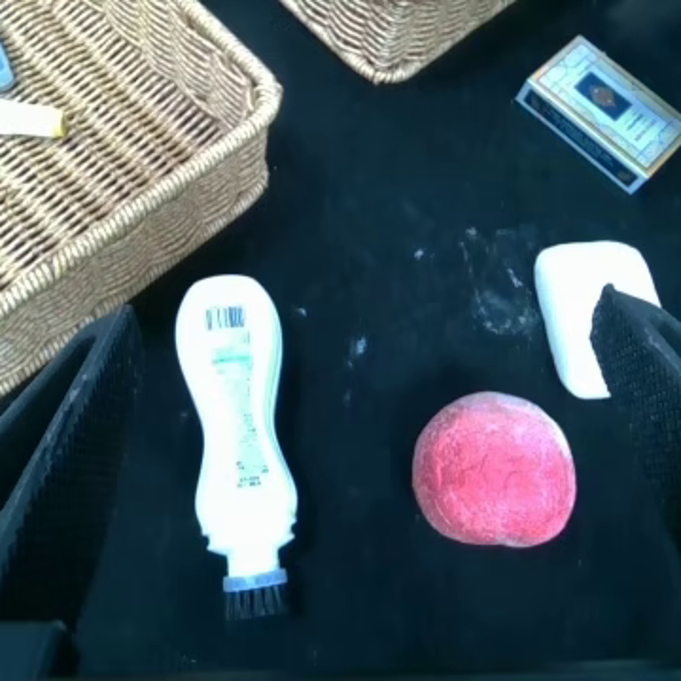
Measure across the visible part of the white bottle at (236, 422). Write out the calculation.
Actual size ~ 14.6 cm
Opposite edges: (223, 276), (254, 615)
Apparent size = sqrt((254 - 223)**2 + (615 - 276)**2) = 340 px
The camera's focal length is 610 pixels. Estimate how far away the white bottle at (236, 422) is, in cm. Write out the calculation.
Depth = focal length * actual size / apparent size = 610 * 14.6 / 340 = 26.2 cm
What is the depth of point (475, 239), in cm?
35.4
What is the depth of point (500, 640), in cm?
27.6
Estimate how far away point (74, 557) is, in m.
0.089
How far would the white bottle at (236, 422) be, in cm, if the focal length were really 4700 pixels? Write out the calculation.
Depth = focal length * actual size / apparent size = 4700 * 14.6 / 340 = 201.8 cm
